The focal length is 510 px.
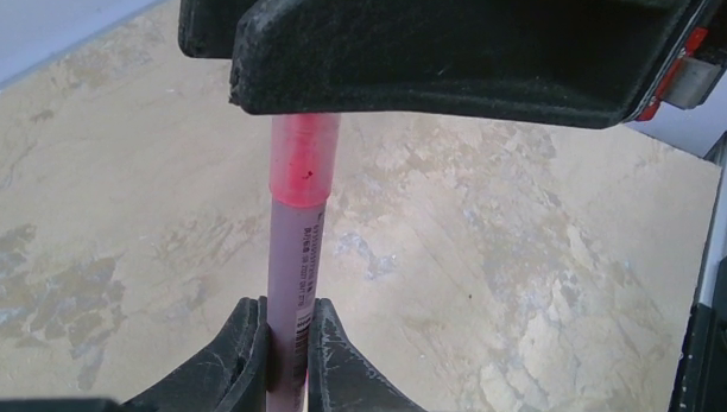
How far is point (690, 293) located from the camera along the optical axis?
19.03 inches

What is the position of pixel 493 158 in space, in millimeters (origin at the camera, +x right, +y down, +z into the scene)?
(138, -50, 566)

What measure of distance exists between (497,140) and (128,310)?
418 millimetres

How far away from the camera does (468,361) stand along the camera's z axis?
40.5 cm

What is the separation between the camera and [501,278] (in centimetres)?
46.3

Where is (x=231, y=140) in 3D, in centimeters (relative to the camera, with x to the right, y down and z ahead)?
(-13.9, -6.8, 52.6)

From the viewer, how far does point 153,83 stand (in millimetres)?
571

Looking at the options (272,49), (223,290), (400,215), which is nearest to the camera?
(272,49)

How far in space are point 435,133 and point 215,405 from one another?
52.7 centimetres

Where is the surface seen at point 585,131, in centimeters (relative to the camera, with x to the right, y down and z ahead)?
(25.5, -8.6, 61.9)

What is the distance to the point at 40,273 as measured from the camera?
15.56 inches

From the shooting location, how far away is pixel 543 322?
439 millimetres

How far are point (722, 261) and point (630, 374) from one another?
0.541ft

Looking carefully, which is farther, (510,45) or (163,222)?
(163,222)

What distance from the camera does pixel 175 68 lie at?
593 millimetres

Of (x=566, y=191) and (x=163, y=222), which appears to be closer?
(x=163, y=222)

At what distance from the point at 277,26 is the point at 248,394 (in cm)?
6.1

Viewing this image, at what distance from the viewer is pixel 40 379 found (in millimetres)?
342

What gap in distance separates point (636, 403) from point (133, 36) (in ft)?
2.152

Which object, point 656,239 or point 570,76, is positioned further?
point 656,239

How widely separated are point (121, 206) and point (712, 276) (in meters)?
0.549

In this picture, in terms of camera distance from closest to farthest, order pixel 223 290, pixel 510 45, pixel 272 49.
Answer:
1. pixel 272 49
2. pixel 510 45
3. pixel 223 290

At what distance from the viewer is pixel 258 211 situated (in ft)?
1.546
